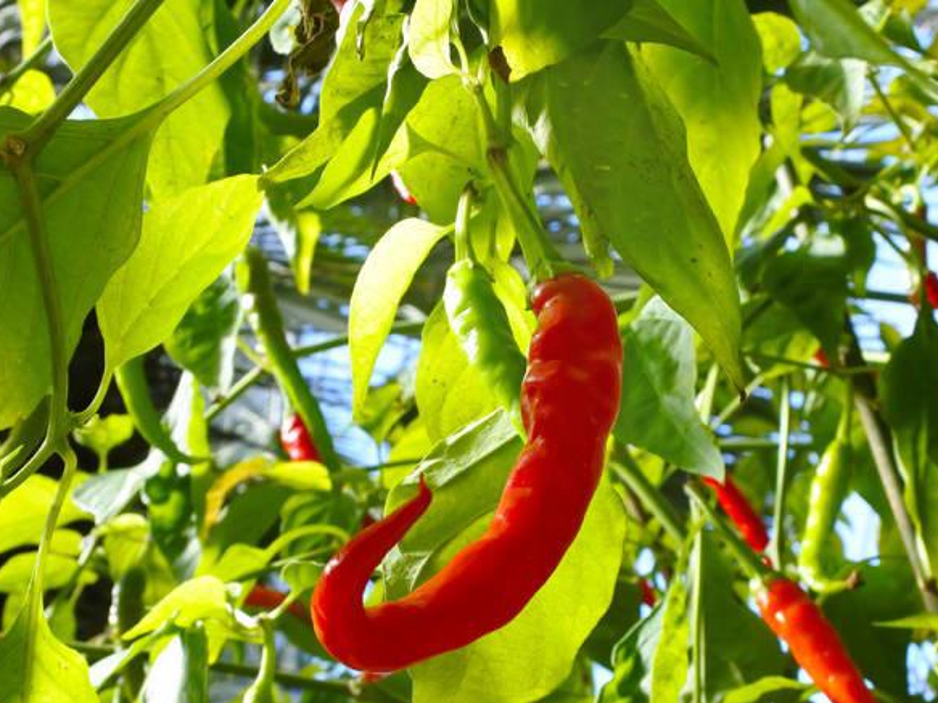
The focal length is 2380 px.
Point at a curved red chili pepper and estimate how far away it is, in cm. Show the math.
Location: (518, 515)
Edges: (370, 670), (618, 320)
Size in the image = √((618 − 370)² + (670 − 320)²) = 429 px
Actual size ≈ 7.5 cm
Depth = focal length × actual size / size in the image = 2380 × 7.5 / 429 = 41.6 cm
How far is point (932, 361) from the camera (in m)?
0.729
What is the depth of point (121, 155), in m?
0.445
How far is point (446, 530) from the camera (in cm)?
46.7
